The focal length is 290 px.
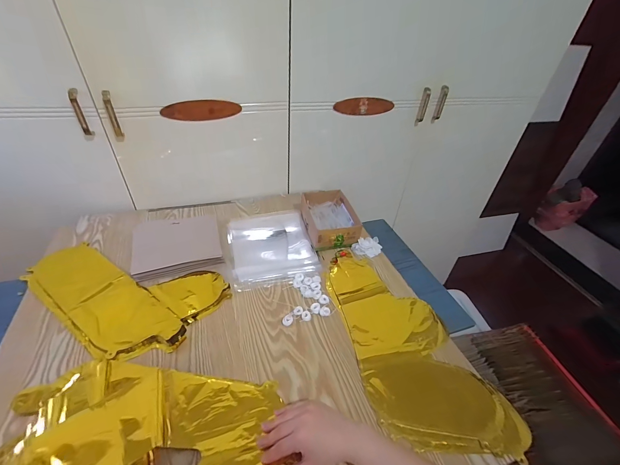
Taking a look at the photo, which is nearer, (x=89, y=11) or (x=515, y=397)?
(x=89, y=11)

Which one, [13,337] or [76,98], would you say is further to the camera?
[76,98]

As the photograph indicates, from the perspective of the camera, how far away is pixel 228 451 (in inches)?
16.34

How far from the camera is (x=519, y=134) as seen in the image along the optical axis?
1.239 meters

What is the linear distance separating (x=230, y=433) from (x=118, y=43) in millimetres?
788

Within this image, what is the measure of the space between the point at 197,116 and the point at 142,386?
0.619 metres

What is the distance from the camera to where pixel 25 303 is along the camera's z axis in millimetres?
590

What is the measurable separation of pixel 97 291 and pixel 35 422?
0.250 meters

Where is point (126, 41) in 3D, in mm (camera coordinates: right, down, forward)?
(-396, -412, 622)

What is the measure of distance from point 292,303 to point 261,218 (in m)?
0.331

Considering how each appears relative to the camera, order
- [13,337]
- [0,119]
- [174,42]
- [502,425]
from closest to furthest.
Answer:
[502,425] → [13,337] → [174,42] → [0,119]

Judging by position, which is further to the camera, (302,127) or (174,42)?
(302,127)

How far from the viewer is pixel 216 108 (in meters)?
0.755

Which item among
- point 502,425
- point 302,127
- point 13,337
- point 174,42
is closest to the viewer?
point 502,425

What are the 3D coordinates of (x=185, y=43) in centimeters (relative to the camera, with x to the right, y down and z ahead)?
(-27.9, -42.6, 64.9)

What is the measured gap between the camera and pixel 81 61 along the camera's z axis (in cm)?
62.2

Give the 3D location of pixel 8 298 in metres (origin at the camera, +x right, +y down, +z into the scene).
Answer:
(-0.637, 0.138, 0.608)

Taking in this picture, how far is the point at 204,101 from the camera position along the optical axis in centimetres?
73.5

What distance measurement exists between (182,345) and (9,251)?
2.531 feet

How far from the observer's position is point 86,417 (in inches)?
15.47

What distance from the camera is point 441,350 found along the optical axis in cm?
57.8

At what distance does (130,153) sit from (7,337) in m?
0.470

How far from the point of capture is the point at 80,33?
595mm
